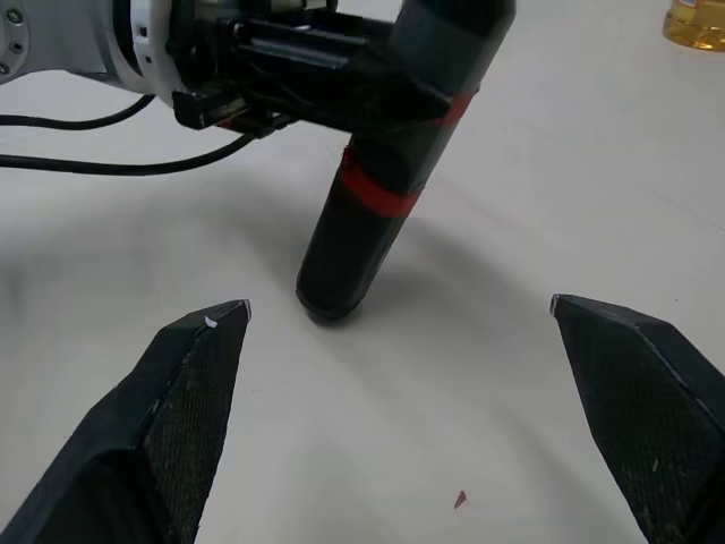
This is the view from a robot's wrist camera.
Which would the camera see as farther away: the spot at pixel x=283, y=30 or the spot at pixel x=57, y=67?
The spot at pixel x=57, y=67.
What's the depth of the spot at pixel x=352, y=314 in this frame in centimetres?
22.0 cm.
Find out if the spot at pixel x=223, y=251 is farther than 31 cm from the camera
No.
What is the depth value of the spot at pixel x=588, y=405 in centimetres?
8.8 cm.
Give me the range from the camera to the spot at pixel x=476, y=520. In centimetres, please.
15.3 cm.
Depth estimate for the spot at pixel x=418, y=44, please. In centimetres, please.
13.1 cm.
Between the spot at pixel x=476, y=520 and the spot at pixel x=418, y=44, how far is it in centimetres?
15.6 cm.
